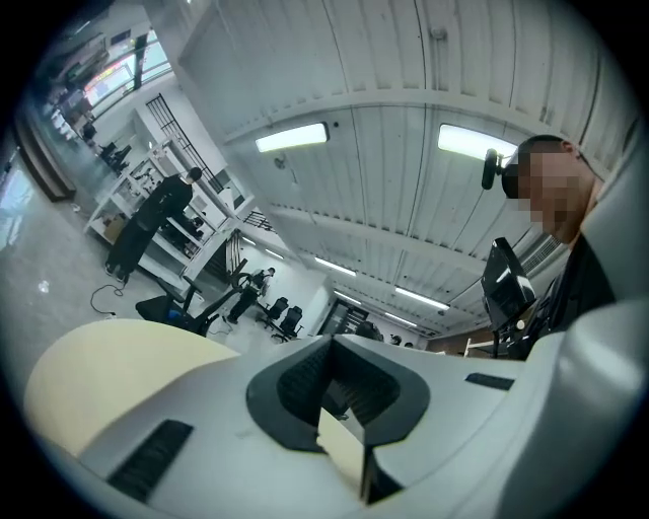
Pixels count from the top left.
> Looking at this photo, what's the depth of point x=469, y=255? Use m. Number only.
1.791
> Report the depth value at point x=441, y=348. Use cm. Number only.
401.0
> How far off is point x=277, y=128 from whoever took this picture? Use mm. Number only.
1713
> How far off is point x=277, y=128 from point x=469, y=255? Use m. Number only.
3.332
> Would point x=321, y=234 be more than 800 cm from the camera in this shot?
no
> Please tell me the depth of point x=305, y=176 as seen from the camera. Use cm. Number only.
232.8
